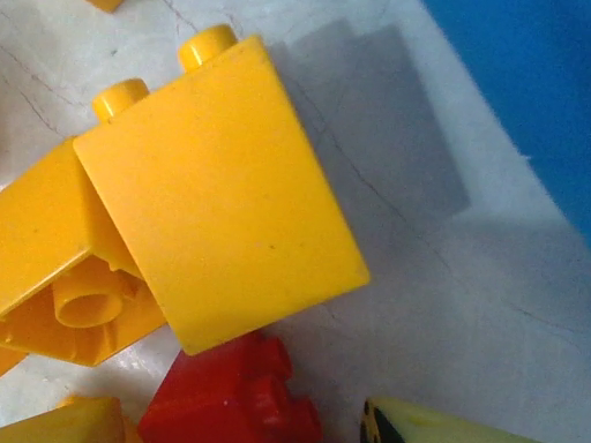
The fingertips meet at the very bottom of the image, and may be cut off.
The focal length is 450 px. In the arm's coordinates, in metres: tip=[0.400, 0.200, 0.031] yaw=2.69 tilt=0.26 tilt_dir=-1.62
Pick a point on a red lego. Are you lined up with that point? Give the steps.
Red lego: at (229, 432)
Where the gripper would land: (241, 421)
Gap right in the image ≈ 0.000 m
Gap up in the image ≈ 0.008 m, after correcting for the viewing angle (in raw pixels, the point is below the landing spot)
Image right, in the arm's axes = (cos(yaw), sin(yaw)) = (cos(2.69), sin(2.69)) = (-0.900, 0.436)
Image up, in the arm's axes = (-sin(yaw), cos(yaw)) = (-0.436, -0.900)
Move = gap right × image right + gap up × image up = 0.000 × (-0.900, 0.436) + 0.008 × (-0.436, -0.900) = (-0.003, -0.007) m
New position = tip + move = (0.400, 0.200) + (-0.003, -0.007) = (0.397, 0.193) m
Distance to move = √((-0.003)² + (-0.007)²) = 0.008 m
Lined up (within 0.02 m)? 0.008 < 0.02, so yes
